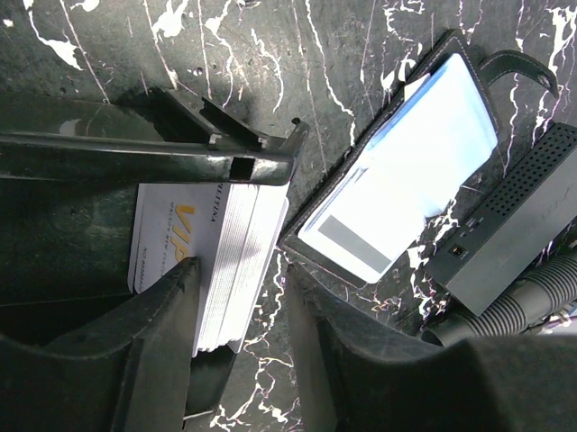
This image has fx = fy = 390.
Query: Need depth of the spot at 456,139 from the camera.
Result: 10.3 inches
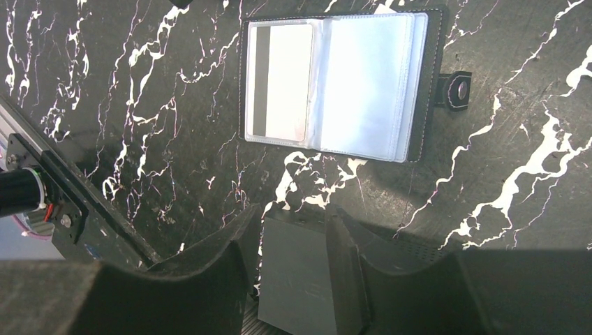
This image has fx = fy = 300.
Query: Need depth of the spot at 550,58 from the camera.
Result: 6.7 inches
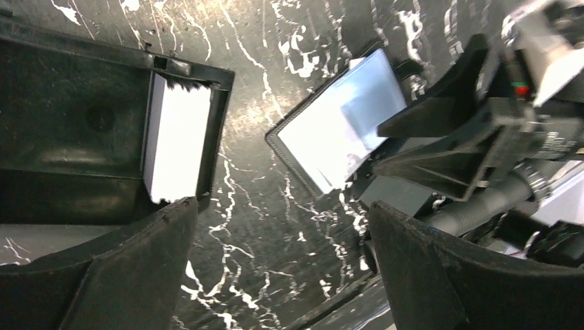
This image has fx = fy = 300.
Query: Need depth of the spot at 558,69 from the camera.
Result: 6.8 inches
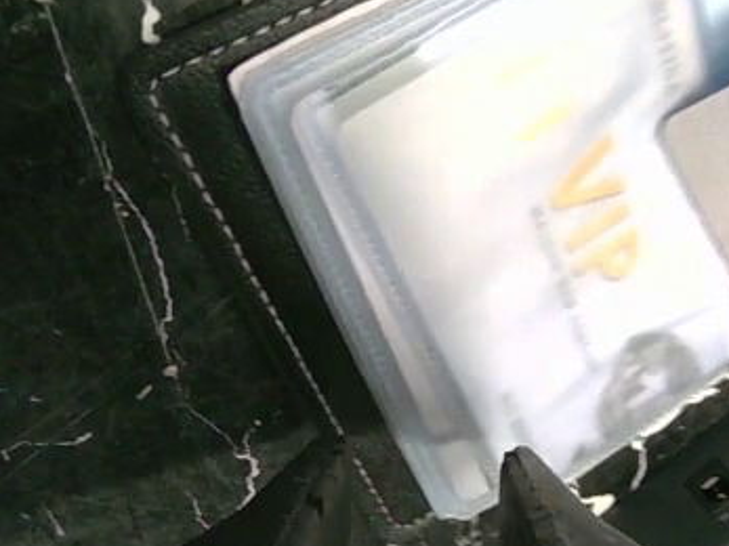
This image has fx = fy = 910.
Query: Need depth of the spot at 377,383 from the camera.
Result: 5.7 inches
